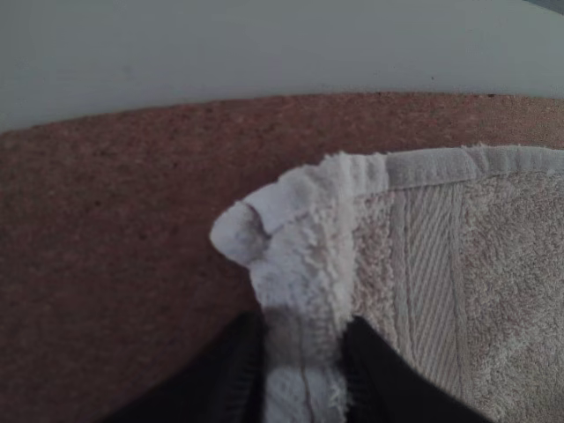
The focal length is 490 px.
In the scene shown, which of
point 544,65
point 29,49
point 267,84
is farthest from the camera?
point 544,65

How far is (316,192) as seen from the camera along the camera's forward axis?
0.347 feet

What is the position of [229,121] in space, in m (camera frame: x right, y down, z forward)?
(-0.017, -0.023, 0.110)

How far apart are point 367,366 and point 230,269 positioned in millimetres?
43

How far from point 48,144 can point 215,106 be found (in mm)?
41

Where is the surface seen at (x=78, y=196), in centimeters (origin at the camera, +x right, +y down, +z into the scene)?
(-4.7, -0.5, 9.2)

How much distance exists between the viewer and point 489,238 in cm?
13.2

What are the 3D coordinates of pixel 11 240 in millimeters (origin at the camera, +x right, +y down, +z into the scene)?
(-61, 4, 84)

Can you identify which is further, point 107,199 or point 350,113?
point 350,113

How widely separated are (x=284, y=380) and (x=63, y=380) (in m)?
0.048

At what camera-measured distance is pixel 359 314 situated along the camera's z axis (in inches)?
4.32

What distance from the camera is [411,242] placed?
0.395 feet

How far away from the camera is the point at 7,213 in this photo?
84 mm

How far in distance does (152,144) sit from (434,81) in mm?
91

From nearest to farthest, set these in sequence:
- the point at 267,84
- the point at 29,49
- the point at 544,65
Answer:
the point at 29,49 → the point at 267,84 → the point at 544,65

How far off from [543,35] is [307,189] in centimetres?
15.9

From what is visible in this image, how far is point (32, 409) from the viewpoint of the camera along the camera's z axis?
81 millimetres

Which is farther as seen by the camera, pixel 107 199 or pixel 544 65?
pixel 544 65

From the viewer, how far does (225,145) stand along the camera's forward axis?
0.357 feet

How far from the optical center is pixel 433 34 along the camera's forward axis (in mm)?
147

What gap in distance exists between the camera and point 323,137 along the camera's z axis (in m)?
0.121

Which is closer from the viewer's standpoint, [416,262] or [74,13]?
[74,13]

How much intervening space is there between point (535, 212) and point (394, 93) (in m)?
0.061
